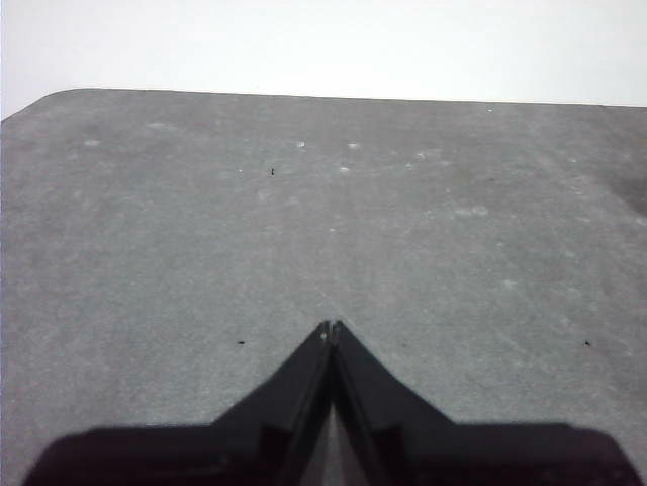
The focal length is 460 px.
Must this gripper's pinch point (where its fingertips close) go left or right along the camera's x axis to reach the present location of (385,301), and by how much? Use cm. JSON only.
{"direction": "right", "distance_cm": 3.7}

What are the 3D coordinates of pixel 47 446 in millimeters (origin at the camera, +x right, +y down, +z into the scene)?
(-133, 95, 215)

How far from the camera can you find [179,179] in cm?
44.7

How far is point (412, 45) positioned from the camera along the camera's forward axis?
2.164ft

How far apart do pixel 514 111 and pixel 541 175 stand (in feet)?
0.714

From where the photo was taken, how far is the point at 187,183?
0.439 m

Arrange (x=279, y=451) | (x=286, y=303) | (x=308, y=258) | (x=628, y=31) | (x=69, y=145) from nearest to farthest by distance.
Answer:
(x=279, y=451), (x=286, y=303), (x=308, y=258), (x=69, y=145), (x=628, y=31)

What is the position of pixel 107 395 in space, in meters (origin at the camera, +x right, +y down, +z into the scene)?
(-0.116, 0.079, 0.240)

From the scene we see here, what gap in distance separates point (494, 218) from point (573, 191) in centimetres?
11.4

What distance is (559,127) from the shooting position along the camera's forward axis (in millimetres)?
627

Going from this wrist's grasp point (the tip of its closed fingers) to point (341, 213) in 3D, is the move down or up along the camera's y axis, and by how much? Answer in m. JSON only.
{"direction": "up", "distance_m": 0.054}

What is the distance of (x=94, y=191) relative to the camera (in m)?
0.416

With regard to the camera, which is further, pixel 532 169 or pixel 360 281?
pixel 532 169

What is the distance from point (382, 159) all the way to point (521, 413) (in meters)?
0.328

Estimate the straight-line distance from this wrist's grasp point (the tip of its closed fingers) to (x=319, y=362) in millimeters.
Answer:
27

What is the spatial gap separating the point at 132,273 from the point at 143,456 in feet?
0.963

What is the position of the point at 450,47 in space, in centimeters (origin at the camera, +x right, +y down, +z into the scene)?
(17.1, -28.2, 66.2)

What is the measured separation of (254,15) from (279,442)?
26.25 inches

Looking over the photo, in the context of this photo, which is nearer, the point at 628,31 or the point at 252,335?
the point at 252,335

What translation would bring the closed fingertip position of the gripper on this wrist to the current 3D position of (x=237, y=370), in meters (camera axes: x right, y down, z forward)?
(-0.053, 0.044, 0.125)

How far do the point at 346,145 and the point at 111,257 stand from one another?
29.9 cm

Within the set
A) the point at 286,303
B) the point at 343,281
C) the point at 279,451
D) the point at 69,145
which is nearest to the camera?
the point at 279,451

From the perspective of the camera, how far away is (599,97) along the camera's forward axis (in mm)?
711

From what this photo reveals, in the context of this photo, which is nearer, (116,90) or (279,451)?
(279,451)

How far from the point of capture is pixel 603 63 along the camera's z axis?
682 millimetres

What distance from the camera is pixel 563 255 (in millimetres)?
369

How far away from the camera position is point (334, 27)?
2.111 ft
